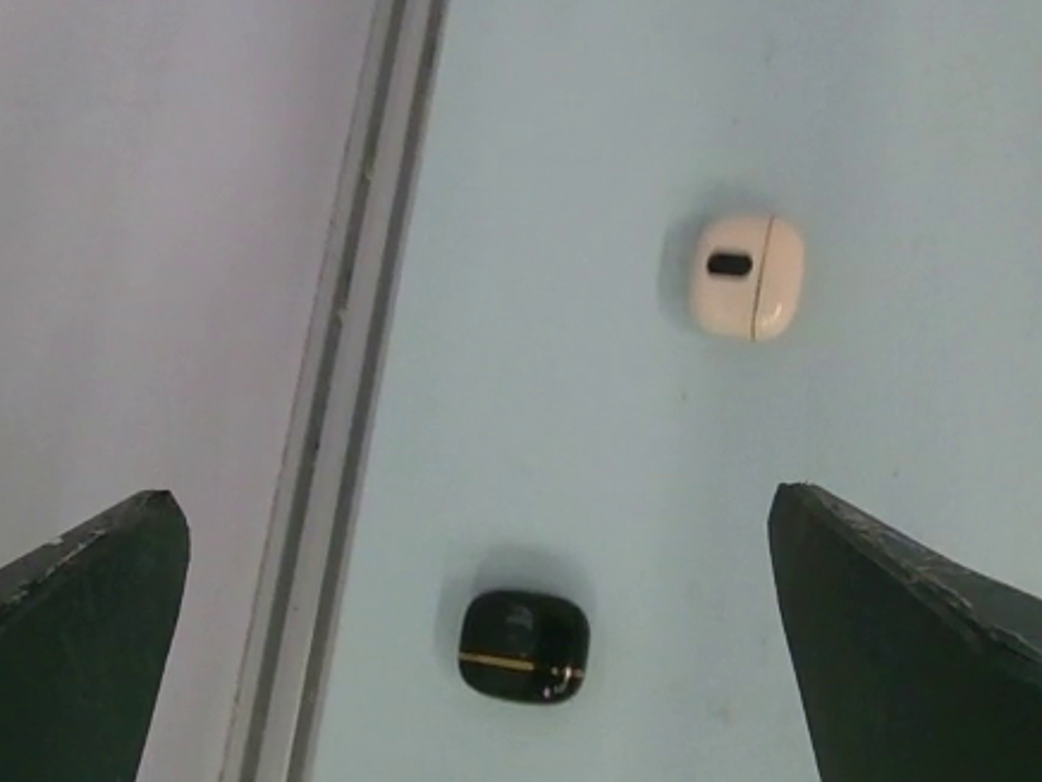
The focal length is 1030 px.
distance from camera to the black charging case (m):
0.411
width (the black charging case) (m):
0.052
